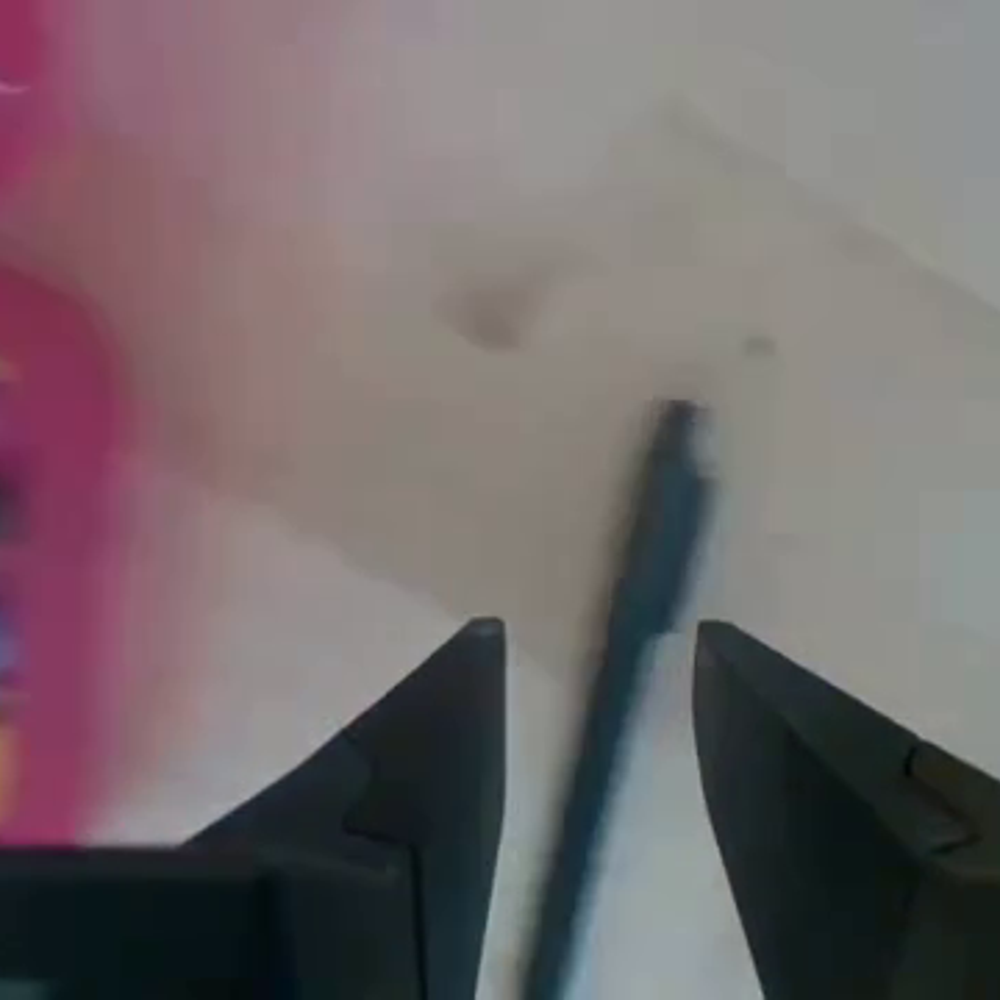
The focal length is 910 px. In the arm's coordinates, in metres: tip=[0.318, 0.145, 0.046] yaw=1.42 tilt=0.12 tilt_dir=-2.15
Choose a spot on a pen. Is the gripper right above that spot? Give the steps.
Pen: at (637, 568)
Where the gripper would land: (609, 510)
Offset right in the image ≈ 0.006 m
Offset up in the image ≈ -0.010 m
Image right, in the arm's axes = (cos(yaw), sin(yaw)) = (cos(1.42), sin(1.42)) = (0.150, 0.989)
Image up, in the arm's axes = (-sin(yaw), cos(yaw)) = (-0.989, 0.150)
Move = offset right · image right + offset up · image up = 0.006 · (0.150, 0.989) + (-0.010) · (-0.989, 0.150) = (0.011, 0.004) m
Goal = tip + move = (0.318, 0.145) + (0.011, 0.004) = (0.329, 0.149) m
Distance to move = √(0.011² + 0.004²) = 0.012 m
Lined up (within 0.02 m)? 0.012 < 0.02, so yes
